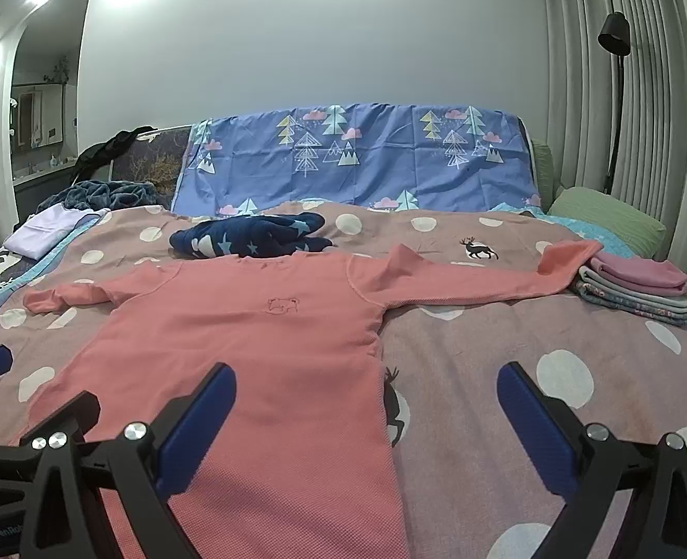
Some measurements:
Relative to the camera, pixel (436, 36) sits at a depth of 1164 millimeters.
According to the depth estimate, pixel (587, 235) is 710 millimeters from the camera.
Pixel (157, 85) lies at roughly 1258 millimeters from the camera.
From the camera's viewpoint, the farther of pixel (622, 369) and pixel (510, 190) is pixel (510, 190).
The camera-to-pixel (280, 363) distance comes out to 300 millimeters.
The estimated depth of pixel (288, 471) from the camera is 195 millimeters.
